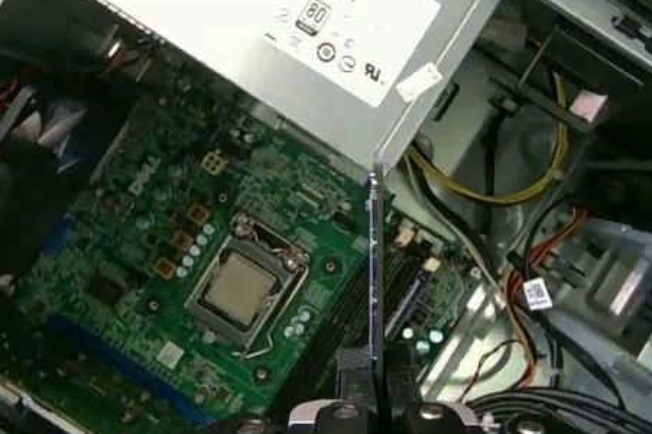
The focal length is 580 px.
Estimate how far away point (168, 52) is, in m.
0.34
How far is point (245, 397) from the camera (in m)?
0.33
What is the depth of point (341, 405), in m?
0.12
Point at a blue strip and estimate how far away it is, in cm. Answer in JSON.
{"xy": [59, 323], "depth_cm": 32.6}
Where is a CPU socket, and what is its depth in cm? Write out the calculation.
Pixel: (243, 287)
Opposite edges: (216, 331), (268, 251)
Size in the image = √((268 − 216)² + (331 − 251)²) = 95 px
Physical size ≈ 5.5 cm
Depth = focal length × physical size / size in the image = 580 × 5.5 / 95 = 33.6 cm
